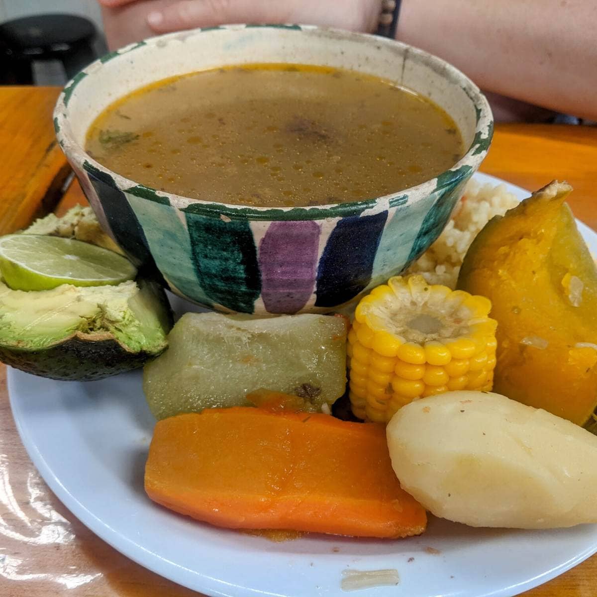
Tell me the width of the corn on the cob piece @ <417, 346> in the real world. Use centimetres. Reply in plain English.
To fit around the corn on the cob piece @ <417, 346>, the fingers should spread 5.0cm.

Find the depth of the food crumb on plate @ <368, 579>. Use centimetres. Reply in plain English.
The camera sees the food crumb on plate @ <368, 579> at a depth of 25.3cm.

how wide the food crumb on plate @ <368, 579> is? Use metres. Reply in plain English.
For the food crumb on plate @ <368, 579>, the width is 0.005m.

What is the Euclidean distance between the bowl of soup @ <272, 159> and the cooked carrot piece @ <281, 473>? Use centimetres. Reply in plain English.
Measured in 3D, the distance from the bowl of soup @ <272, 159> to the cooked carrot piece @ <281, 473> is 12.1cm.

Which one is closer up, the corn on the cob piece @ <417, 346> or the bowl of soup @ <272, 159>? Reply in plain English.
In the comparison between the corn on the cob piece @ <417, 346> and the bowl of soup @ <272, 159>, the closer to the camera is the corn on the cob piece.

